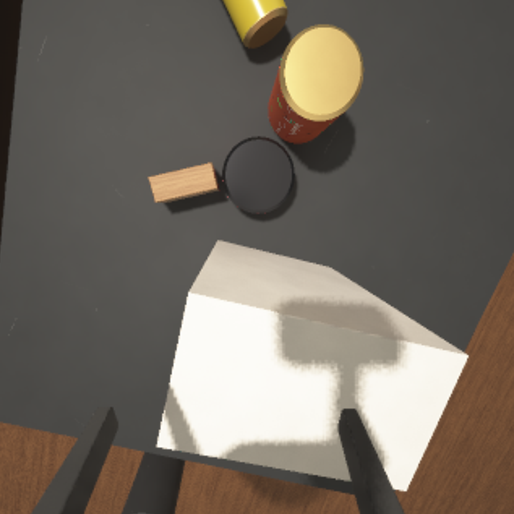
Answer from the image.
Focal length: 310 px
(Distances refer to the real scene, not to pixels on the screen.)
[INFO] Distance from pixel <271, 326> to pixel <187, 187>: 244 mm
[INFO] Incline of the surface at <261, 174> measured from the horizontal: 0°
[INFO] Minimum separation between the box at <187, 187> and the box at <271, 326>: 61 mm
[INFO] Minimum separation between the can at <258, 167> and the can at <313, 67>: 12 mm
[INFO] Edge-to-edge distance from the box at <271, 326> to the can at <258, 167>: 44 mm
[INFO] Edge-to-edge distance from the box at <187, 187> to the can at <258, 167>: 7 mm
